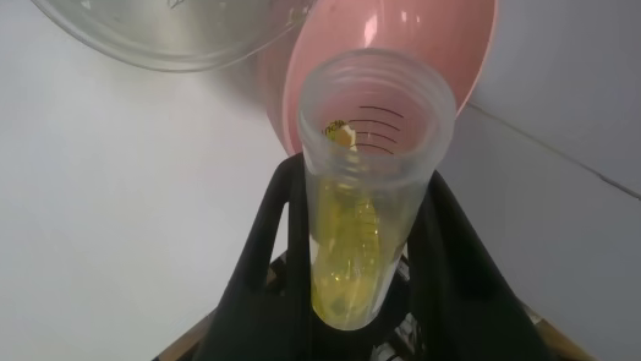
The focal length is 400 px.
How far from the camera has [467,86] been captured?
0.261 meters

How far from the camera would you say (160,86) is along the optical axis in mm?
212

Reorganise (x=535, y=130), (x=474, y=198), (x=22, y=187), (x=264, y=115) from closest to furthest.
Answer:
(x=22, y=187) < (x=264, y=115) < (x=535, y=130) < (x=474, y=198)

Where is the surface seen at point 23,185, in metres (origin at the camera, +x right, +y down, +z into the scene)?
(-0.149, 0.002, 0.199)

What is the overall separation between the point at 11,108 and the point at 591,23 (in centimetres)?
33.4

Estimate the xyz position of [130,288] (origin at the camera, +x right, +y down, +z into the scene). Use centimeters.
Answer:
(-13.4, 7.6, 27.9)

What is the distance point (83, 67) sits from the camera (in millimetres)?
186

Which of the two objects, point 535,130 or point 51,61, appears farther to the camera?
point 535,130

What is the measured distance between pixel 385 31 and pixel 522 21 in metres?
0.120

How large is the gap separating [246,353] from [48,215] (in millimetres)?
200

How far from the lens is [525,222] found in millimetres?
482

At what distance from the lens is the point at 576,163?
1.162 ft

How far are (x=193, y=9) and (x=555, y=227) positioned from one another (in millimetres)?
427

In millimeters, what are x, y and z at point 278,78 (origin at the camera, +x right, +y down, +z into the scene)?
(-19, -47, 184)

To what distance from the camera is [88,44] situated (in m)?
0.179

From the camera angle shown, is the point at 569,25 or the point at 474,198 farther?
the point at 474,198

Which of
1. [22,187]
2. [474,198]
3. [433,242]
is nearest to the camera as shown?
[433,242]

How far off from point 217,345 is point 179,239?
22.7 centimetres

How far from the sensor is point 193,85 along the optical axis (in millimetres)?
223

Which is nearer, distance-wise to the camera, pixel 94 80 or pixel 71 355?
pixel 94 80

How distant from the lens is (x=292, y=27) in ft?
0.577

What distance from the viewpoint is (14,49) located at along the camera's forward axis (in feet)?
0.547
